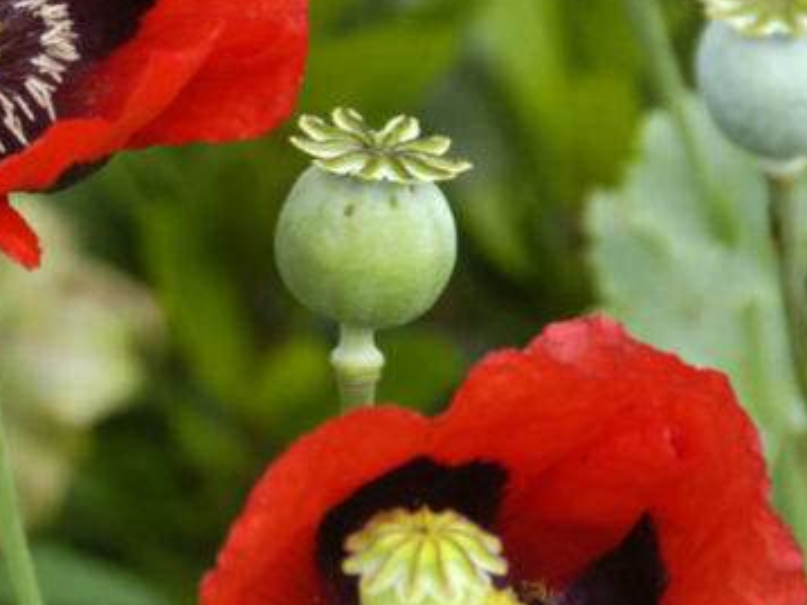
Can you estimate how wide the green seed pod near (367, 221) actually is? Reply in plain English.
About 2.5 cm.

For this image, determine the depth of the green seed pod near (367, 221). Reply in plain English.
Estimated at 41.1 cm.

